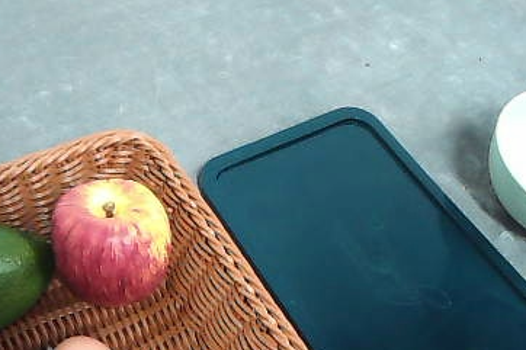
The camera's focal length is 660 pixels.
If you kept only the pixel columns with index below width / 2, would the apple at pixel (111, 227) still be visible?
[A] yes [B] no
Answer: [A] yes
If an object sitting exactly at the photo's centre swapped places with the apple, which way would that object move, left or right?
[A] right [B] left
Answer: [B] left
